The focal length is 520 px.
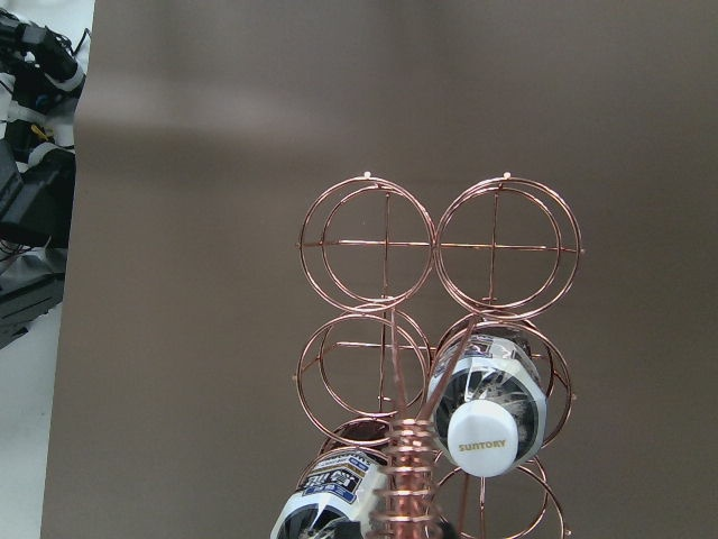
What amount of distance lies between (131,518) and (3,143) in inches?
17.38

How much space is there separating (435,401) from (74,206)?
48.2 centimetres

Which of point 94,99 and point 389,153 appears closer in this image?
point 389,153

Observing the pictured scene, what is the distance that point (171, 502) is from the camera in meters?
0.565

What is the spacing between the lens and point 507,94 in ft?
1.621

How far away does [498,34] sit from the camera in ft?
1.615

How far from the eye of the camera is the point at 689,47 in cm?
47.0

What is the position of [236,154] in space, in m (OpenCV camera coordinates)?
(-0.126, -0.120, 0.532)

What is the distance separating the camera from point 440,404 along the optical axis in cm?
26.7

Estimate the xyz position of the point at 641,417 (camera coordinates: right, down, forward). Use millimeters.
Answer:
(267, 137, 494)

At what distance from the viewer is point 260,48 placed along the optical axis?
0.523 metres

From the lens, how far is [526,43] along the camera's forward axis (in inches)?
19.26

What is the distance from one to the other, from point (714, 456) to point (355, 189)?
425 mm

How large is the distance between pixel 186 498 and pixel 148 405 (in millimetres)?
107

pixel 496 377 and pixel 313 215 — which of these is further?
pixel 313 215

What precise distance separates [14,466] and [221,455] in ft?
1.202

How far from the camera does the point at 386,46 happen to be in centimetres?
50.7

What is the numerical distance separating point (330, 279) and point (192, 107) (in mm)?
226

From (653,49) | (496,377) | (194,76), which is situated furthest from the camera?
(194,76)

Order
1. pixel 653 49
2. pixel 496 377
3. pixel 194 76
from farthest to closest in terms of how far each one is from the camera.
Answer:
pixel 194 76 > pixel 653 49 > pixel 496 377

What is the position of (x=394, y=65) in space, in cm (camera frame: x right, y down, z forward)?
(3.4, -20.1, 50.7)

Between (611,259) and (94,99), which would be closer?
(611,259)

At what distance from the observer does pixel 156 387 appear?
0.559 meters
